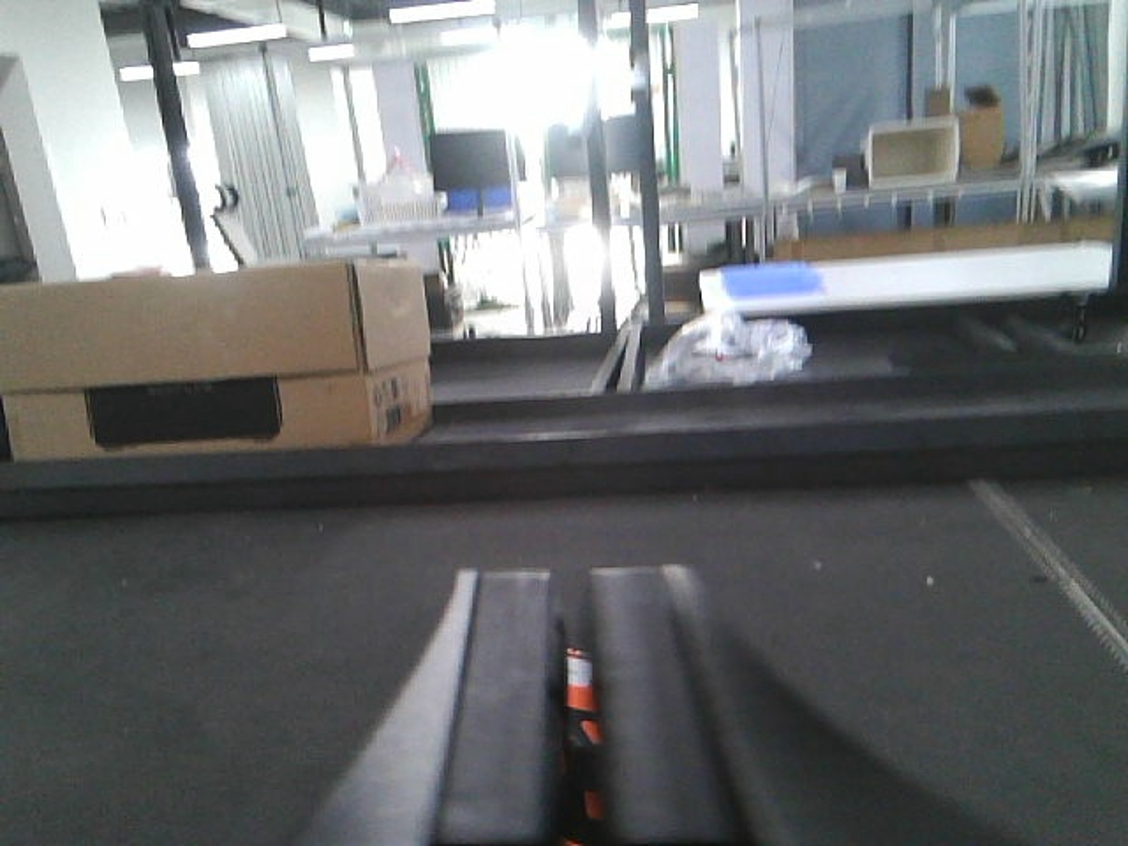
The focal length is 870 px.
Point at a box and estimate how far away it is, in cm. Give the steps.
Position in the image: (214, 355)
Opposite edges: (211, 274), (218, 448)
Span in the image = √((218 − 211)² + (448 − 274)²) = 174 px
Real span ≈ 21.2 cm
Depth = focal length × real span ÷ span in the image = 870 × 21.2 ÷ 174 = 106.0 cm
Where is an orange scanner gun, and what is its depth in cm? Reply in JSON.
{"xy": [577, 688], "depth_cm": 8.6}
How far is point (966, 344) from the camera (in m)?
1.68
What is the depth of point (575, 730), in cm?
8.2
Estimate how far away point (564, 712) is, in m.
0.08
